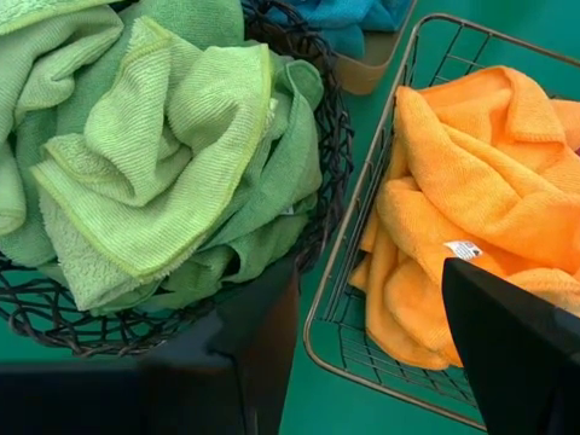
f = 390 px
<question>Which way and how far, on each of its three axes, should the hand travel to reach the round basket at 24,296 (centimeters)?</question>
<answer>left by 24 centimetres, then down by 10 centimetres, then forward by 15 centimetres</answer>
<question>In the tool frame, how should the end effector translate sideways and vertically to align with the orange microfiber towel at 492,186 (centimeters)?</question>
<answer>right by 11 centimetres, then down by 3 centimetres</answer>
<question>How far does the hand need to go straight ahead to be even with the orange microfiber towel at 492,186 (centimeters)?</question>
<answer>around 19 centimetres</answer>
